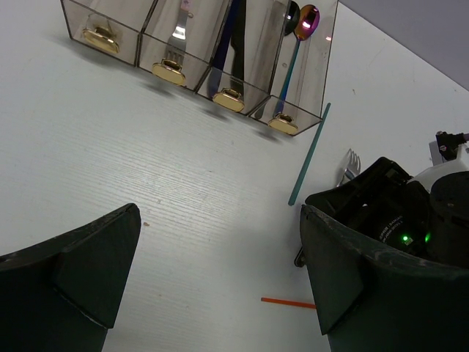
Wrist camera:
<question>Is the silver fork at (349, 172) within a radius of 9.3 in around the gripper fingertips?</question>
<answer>Nope.</answer>
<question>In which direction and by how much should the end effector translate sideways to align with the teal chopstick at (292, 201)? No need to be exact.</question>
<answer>Seen from the wrist camera, the teal chopstick at (292, 201) is offset from the fingertips by 4 in to the right.</answer>
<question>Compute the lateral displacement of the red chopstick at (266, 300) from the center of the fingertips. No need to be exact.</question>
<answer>The left/right displacement of the red chopstick at (266, 300) relative to the tool tip is 2 in to the right.</answer>
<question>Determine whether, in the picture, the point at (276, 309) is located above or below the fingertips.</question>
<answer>In the picture, the point at (276, 309) is below the fingertips.</answer>
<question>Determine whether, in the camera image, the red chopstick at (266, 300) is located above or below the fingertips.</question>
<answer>In the camera image, the red chopstick at (266, 300) is below the fingertips.</answer>
